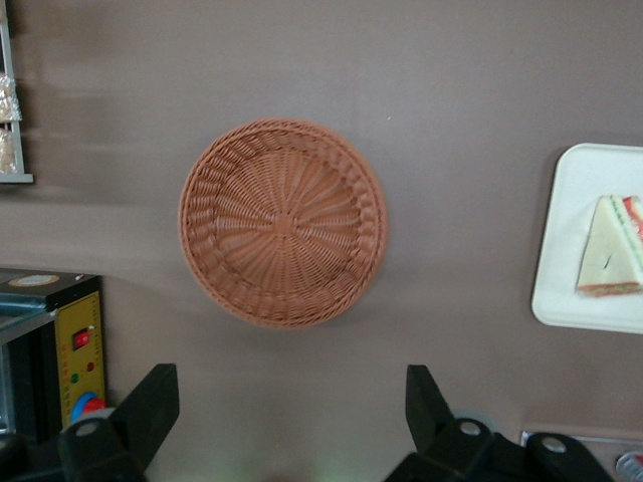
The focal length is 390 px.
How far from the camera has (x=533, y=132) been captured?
1.782ft

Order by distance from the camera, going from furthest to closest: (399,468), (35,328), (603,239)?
(603,239) → (35,328) → (399,468)

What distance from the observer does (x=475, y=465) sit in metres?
0.091

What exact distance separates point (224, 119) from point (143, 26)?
0.174 meters

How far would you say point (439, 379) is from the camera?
0.620 meters

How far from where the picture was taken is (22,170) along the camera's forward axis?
59.5cm

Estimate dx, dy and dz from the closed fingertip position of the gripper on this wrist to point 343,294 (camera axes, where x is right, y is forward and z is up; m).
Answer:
(0.039, 0.398, -0.017)

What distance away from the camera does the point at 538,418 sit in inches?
24.40

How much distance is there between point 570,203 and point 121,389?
77.3 cm

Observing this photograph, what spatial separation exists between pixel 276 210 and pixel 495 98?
347 millimetres

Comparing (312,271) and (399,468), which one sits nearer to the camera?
(399,468)

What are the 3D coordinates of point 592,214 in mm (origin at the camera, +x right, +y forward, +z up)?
(384, 555, 46)

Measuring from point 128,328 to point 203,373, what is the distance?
0.145 metres

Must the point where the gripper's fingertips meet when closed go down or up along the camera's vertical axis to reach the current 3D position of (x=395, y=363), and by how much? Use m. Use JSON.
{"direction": "down", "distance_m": 0.134}

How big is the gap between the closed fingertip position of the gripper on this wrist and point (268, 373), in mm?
507

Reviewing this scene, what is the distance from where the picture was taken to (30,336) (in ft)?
1.714

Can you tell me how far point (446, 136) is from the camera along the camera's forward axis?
553mm

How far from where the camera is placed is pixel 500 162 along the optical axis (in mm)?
554

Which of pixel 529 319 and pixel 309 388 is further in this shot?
pixel 309 388

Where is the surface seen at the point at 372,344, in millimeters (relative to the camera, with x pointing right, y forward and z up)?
(76, 617, -156)

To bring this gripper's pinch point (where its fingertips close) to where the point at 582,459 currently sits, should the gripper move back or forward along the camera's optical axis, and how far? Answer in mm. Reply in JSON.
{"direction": "back", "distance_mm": 72}

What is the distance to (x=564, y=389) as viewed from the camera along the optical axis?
0.608 metres

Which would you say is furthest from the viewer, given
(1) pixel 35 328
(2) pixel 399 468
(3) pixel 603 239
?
(3) pixel 603 239

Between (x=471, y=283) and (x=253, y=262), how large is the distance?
333 mm

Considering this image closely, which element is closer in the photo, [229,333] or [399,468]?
[399,468]

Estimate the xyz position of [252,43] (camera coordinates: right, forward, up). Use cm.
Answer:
(-10.1, 55.0, 28.7)

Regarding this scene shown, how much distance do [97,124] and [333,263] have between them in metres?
0.414
